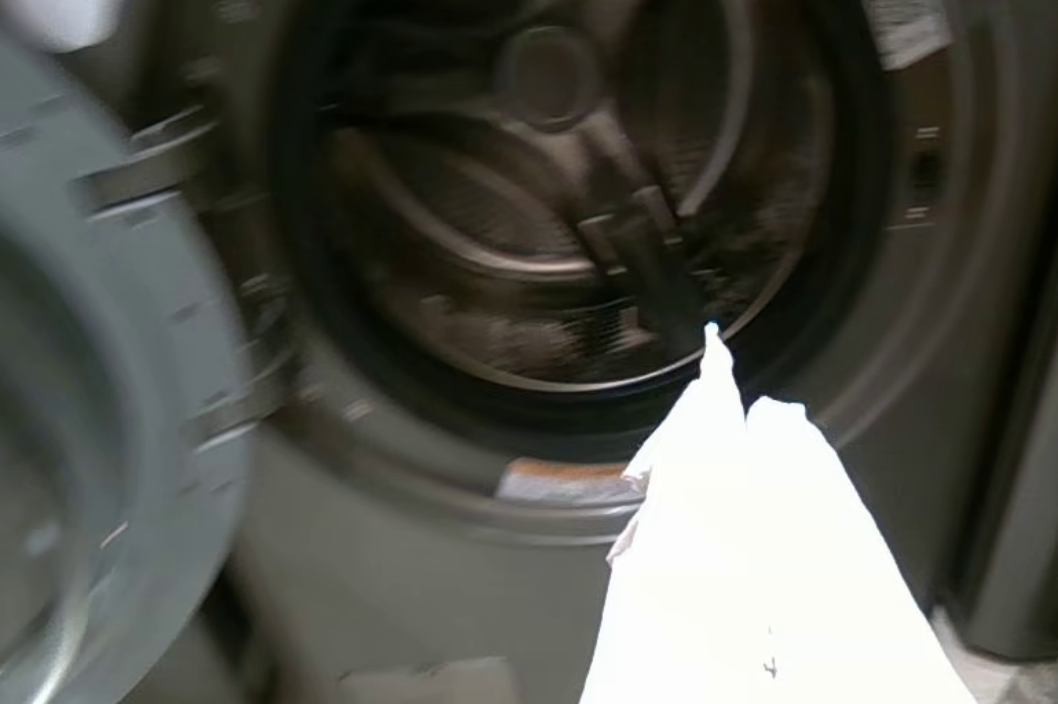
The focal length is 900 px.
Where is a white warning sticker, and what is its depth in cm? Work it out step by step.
Pixel: (914, 24)
Endpoints: (869, 23), (943, 1)
Size in the image = sqrt((943 - 869)^2 + (23 - 1)^2) = 77 px
Real size ≈ 4.8 cm
Depth = focal length * real size / size in the image = 900 * 4.8 / 77 = 56.1 cm
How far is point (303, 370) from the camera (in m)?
0.67
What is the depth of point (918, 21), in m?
0.59
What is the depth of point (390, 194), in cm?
109.0
